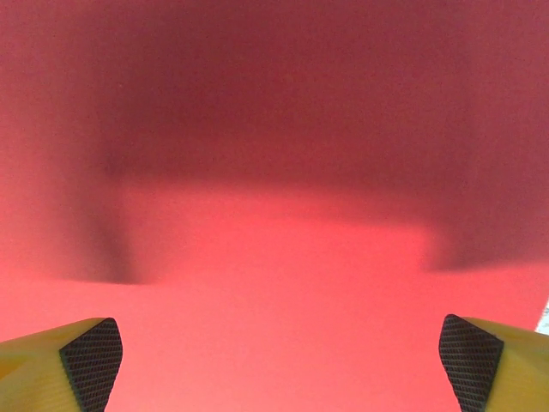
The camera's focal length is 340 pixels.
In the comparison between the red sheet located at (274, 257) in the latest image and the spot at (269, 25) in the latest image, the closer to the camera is the spot at (269, 25) in the latest image.
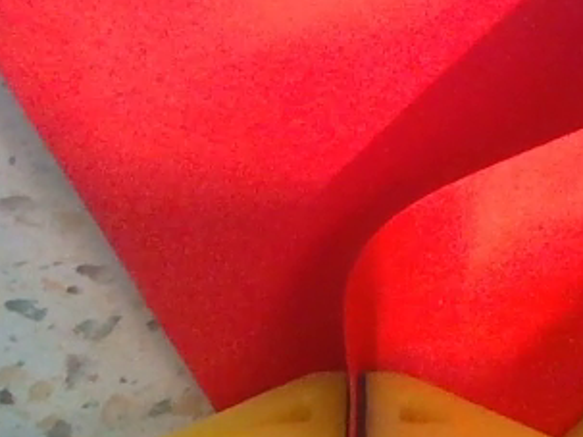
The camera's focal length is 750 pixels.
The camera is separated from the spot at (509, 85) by 9.0 centimetres.
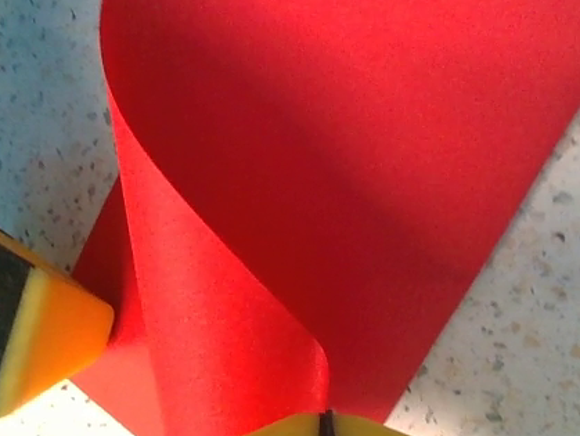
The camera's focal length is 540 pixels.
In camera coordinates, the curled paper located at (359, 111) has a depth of 13.1 centimetres.
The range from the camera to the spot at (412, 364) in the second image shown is 9.6 centimetres.
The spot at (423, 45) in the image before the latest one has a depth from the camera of 8.5 centimetres.
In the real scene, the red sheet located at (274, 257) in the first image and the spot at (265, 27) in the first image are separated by 6.5 centimetres, point to point.
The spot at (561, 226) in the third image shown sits 11.4 centimetres from the camera.
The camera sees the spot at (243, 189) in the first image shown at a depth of 9.8 centimetres.
